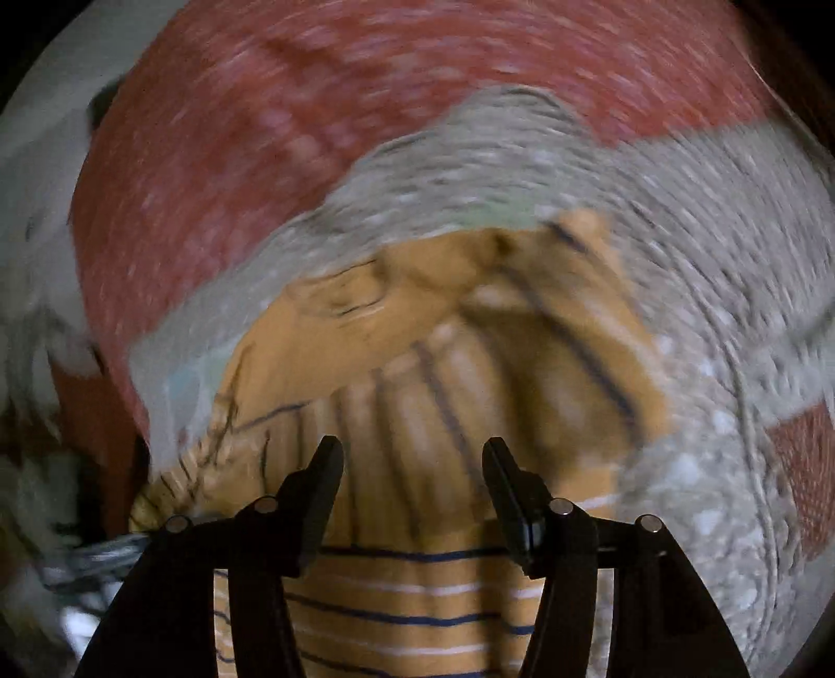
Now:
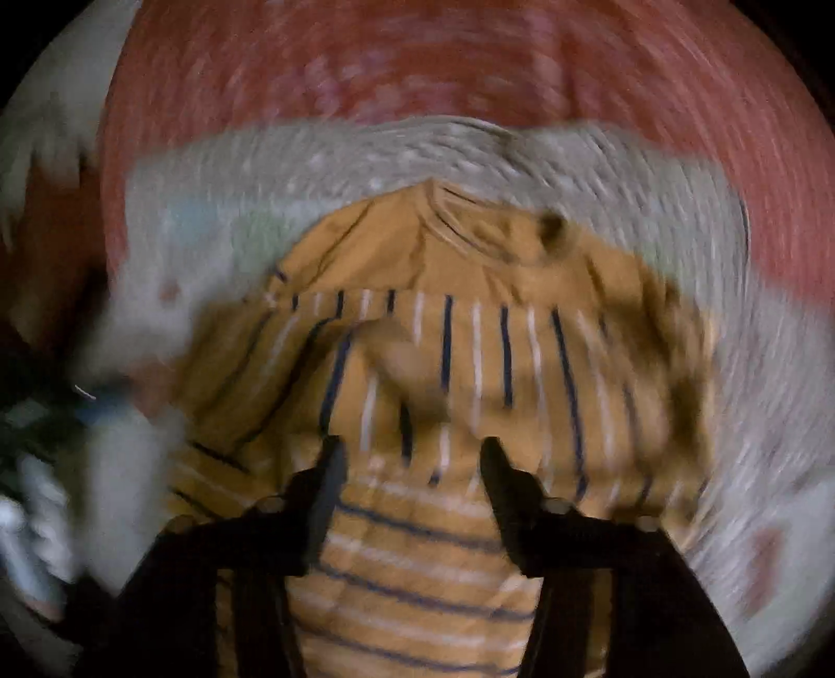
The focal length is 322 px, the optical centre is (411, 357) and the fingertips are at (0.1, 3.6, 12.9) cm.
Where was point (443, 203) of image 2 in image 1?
[306, 294]
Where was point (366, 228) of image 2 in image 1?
[265, 343]
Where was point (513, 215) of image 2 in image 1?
[355, 269]
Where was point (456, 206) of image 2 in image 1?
[316, 290]
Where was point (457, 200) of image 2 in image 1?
[316, 285]
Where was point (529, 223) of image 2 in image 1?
[364, 269]
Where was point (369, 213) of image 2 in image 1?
[259, 331]
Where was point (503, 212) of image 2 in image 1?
[348, 272]
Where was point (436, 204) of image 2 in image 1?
[297, 300]
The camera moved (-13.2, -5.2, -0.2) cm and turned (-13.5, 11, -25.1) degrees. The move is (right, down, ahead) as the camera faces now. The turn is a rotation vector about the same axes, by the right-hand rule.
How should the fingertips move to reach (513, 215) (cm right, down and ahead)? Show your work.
Match in image 1: (355, 269)
Lens distortion: too large to triangulate
Depth by eye ≈ 27.3 cm
Right of the camera ≈ 9.7 cm
Down from the camera ≈ -13.6 cm
From the fingertips = (right, down, depth) - fingertips = (9.7, -13.6, 27.3) - (0.1, 3.6, 12.9) = (9.6, -17.2, 14.4) cm
Between the fingers? no
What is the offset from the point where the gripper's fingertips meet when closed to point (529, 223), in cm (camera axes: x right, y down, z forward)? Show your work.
Match in image 1: (364, 269)
Lens distortion: too large to triangulate
Depth by eye ≈ 26.2 cm
Right of the camera ≈ 10.8 cm
Down from the camera ≈ -12.3 cm
From the fingertips = (right, down, depth) - fingertips = (10.8, -12.3, 26.2) - (0.1, 3.6, 12.9) = (10.7, -15.9, 13.3) cm
Between the fingers? no
